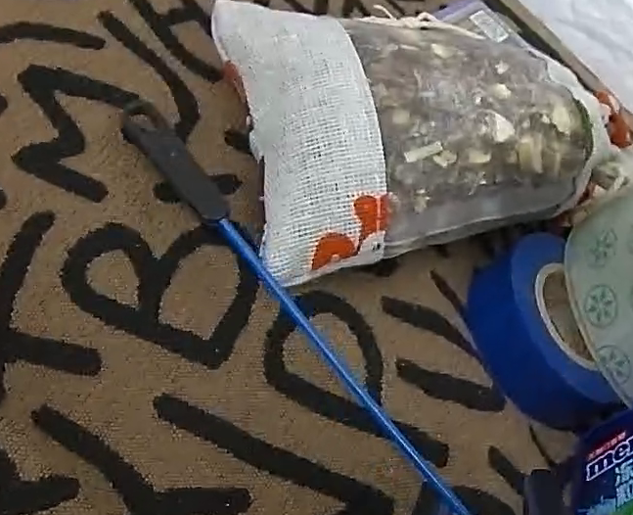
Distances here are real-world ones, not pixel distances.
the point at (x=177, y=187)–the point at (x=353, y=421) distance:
7 cm.
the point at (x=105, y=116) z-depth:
18 cm.
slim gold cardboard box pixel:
Not found.
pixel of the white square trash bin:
Not found.
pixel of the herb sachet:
(x=412, y=139)
